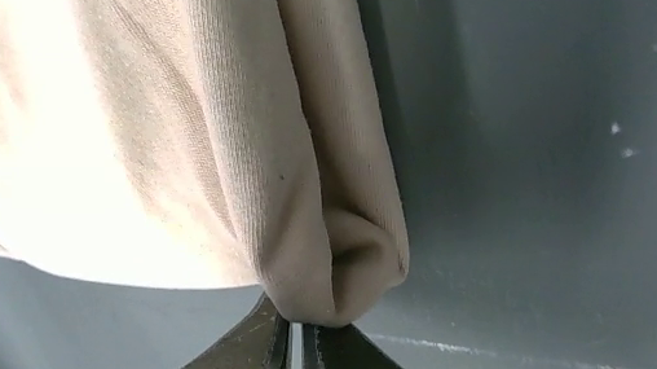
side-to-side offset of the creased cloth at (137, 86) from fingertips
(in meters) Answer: 0.041m left
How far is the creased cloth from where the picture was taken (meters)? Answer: About 0.131m
